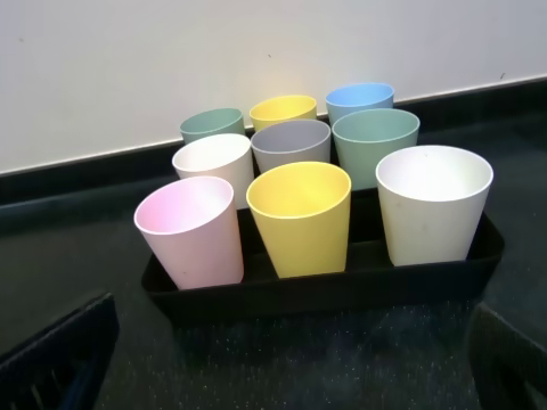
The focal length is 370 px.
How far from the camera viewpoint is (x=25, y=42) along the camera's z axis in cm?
41.6

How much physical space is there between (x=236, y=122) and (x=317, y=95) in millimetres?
132

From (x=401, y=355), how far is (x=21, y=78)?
0.50 metres

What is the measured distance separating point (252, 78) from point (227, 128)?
107mm

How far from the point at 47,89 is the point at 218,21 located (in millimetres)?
224

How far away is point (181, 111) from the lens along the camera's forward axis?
0.46 meters

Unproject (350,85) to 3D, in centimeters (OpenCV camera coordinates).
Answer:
(8.8, -13.6, 42.1)

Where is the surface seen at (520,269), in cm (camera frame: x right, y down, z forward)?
(18.7, 4.9, 27.7)

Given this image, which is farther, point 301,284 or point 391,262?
point 391,262

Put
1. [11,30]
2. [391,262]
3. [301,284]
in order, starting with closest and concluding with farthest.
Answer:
[301,284] → [391,262] → [11,30]

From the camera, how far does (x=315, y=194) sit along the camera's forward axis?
296 mm

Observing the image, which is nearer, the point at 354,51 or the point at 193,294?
the point at 193,294

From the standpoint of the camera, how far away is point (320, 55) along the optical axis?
0.44 metres

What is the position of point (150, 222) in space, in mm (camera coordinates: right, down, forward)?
(-91, 13, 275)

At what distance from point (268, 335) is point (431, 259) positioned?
12.7cm

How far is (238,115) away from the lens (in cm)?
40.6

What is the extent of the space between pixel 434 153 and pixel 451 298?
10.8 cm

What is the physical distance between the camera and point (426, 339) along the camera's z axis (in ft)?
0.80

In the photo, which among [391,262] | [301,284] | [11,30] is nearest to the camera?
[301,284]

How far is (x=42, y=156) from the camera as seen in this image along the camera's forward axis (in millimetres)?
485

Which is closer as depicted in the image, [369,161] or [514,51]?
[369,161]

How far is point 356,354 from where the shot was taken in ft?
0.80

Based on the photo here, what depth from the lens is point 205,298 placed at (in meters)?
0.27
